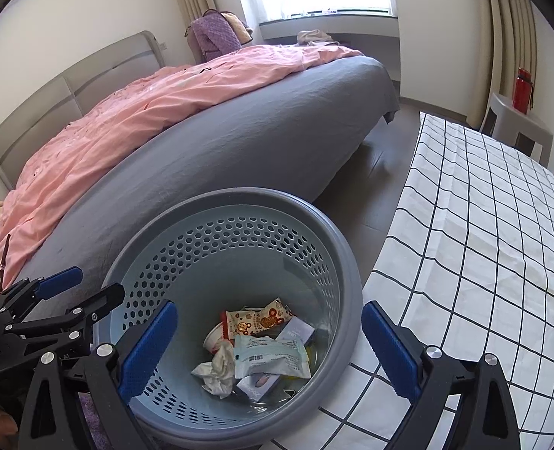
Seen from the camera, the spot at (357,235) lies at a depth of 81 centimeters.
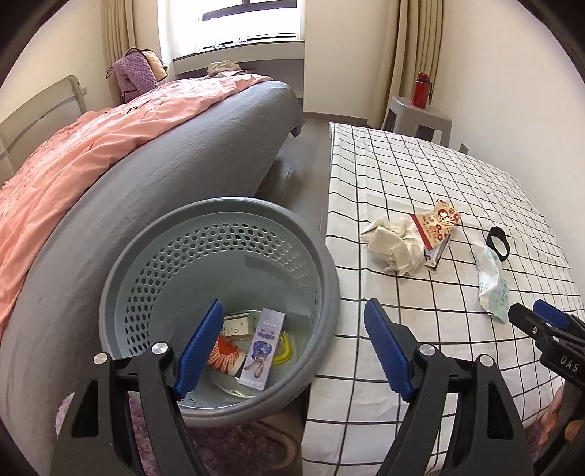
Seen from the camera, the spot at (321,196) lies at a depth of 110 centimeters.
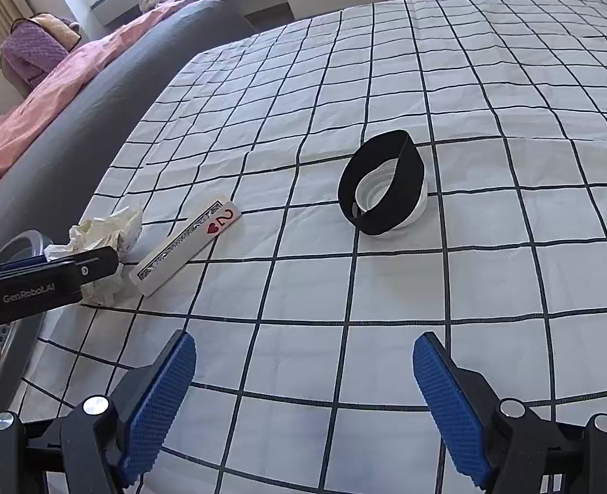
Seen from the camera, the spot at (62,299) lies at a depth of 14 centimeters.
